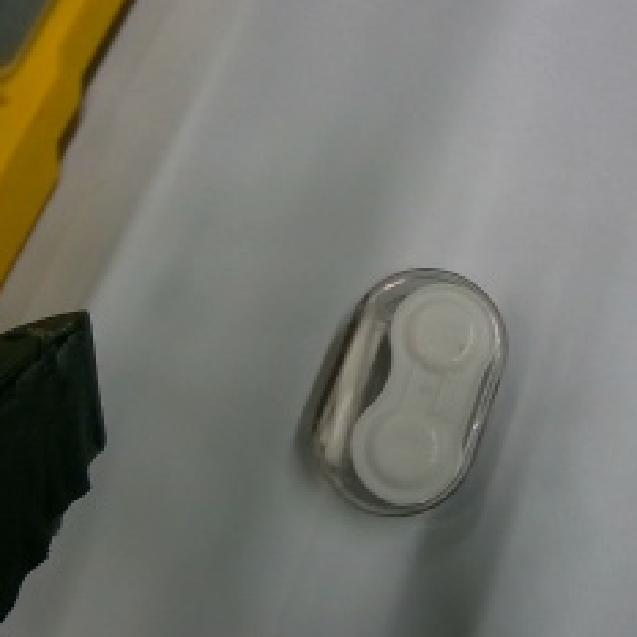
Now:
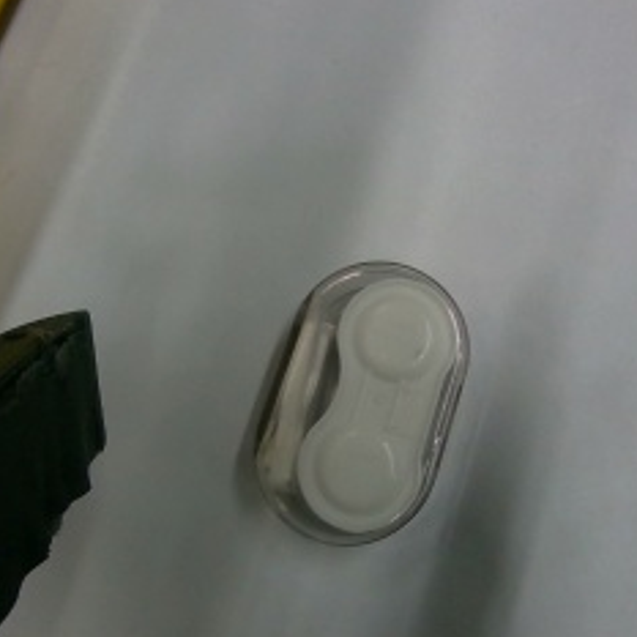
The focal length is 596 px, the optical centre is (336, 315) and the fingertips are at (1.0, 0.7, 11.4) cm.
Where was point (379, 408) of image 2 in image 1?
[424, 396]
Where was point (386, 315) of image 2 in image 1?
[434, 315]
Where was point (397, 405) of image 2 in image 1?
[441, 394]
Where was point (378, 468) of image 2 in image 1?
[423, 449]
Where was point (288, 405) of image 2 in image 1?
[344, 392]
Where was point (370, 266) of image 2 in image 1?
[419, 272]
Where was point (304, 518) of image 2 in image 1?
[357, 491]
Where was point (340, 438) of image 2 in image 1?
[389, 422]
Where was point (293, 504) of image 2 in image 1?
[347, 479]
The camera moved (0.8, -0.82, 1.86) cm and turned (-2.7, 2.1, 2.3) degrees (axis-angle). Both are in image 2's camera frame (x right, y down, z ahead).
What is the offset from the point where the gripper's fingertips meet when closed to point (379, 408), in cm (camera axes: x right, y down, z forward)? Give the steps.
In image 1: (424, 396)
Lens distortion: small
Without the rotation = (424, 396) rotated by (2.7, -2.1, -2.3) degrees = (404, 364)
Disparity in y = 364 - 408 = -44 px
Pixels from centre = 364 - 315 = 49 px
Depth = (focal length * move down - pixels from centre * move ahead) / disparity = (596 * (-0.82) - 49 * 1.86) / (-44) = (-488.72 - 91.14) / (-44) = -579.86 / (-44) = 13.2 cm
Right of the camera = (x - centre x) * depth / focal length = (379 - 336) * 13.2 / 596 = 1.0 cm
Down from the camera = (y - centre y) * depth / focal length = (408 - 315) * 13.2 / 596 = 2.1 cm
Offset = (right, down, depth) - fingertips = (1.0, 2.1, 13.2) - (1.0, 0.7, 11.4) = (0.0, 1.4, 1.8) cm
If I closed now, would that point be between the fingertips? no
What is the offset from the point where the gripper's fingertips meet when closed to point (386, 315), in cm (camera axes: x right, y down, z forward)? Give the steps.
In image 1: (434, 315)
Lens distortion: small
Without the rotation = (434, 315) rotated by (2.7, -2.1, -2.3) degrees = (411, 283)
Disparity in y = 283 - 315 = -32 px
Pixels from centre = 283 - 315 = -32 px
Depth = (focal length * move down - pixels from centre * move ahead) / disparity = (596 * (-0.82) - (-32) * 1.86) / (-32) = (-488.72 - (-59.52)) / (-32) = -429.2 / (-32) = 13.4 cm
Right of the camera = (x - centre x) * depth / focal length = (386 - 336) * 13.4 / 596 = 1.1 cm
Down from the camera = (y - centre y) * depth / focal length = (315 - 315) * 13.4 / 596 = 0.0 cm
Offset = (right, down, depth) - fingertips = (1.1, 0.0, 13.4) - (1.0, 0.7, 11.4) = (0.1, -0.7, 2.0) cm
If I closed now, would that point be between the fingertips? no
